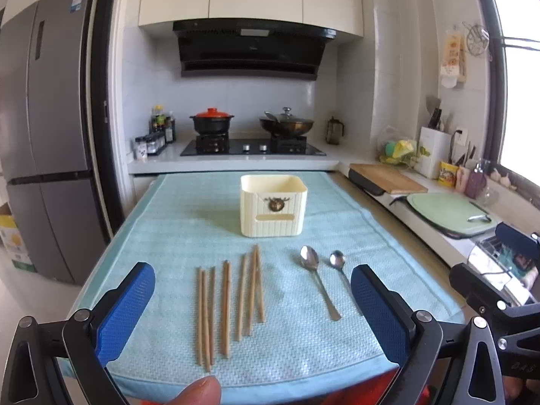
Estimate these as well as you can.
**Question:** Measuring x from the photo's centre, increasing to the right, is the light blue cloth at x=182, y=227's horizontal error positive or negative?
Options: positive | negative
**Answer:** negative

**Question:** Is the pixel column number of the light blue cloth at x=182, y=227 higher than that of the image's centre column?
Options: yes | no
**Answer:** no

